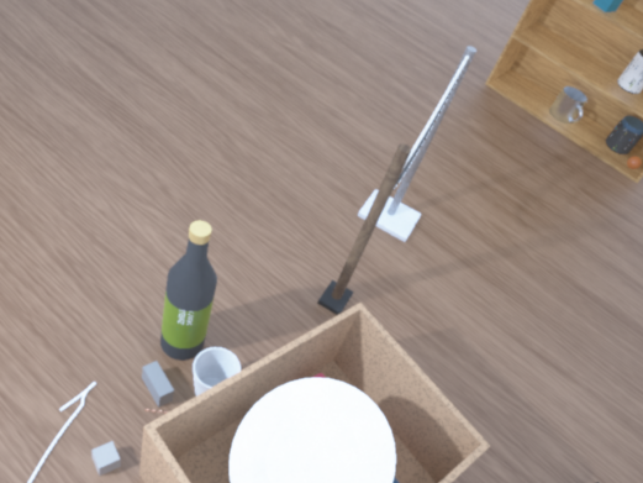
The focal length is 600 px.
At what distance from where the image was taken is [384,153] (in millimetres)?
1580

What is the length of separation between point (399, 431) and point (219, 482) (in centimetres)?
31.9

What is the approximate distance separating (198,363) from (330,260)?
0.413 metres

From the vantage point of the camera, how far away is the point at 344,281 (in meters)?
1.148

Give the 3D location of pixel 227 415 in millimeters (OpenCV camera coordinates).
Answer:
(-147, 273, 932)

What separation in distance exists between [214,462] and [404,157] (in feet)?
1.838

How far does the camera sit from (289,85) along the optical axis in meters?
1.673

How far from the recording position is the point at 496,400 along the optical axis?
1.148 meters

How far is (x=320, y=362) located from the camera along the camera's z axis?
1063 mm

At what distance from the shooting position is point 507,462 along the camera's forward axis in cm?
106.5

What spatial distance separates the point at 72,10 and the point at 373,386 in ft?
4.309

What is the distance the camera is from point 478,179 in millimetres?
1612

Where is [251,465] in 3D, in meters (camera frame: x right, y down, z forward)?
(-0.098, 0.310, 0.823)

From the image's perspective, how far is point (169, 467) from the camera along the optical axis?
74.6 centimetres

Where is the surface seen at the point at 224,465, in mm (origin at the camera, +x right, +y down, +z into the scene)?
(-153, 351, 930)

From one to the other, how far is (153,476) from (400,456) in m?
0.418

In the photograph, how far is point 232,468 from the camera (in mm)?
818
